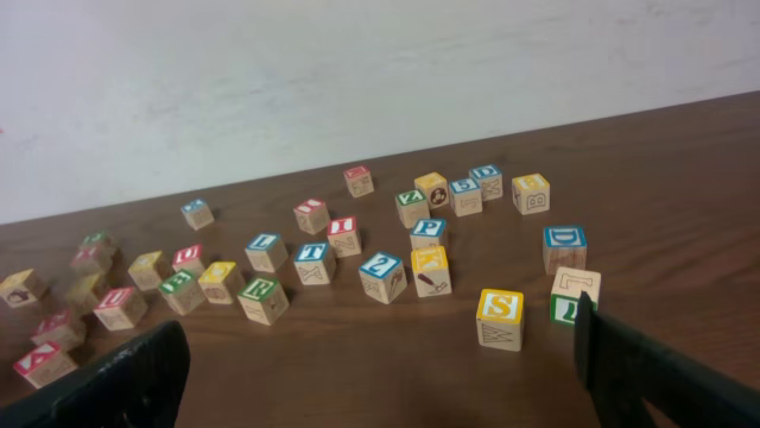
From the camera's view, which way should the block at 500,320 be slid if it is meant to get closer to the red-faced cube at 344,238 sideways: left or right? Left.
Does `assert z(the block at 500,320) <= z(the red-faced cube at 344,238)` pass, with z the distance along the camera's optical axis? Yes.
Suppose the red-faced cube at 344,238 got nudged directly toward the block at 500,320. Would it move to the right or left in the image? Right.
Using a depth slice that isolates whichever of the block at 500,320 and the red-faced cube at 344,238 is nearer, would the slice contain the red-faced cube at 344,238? No.
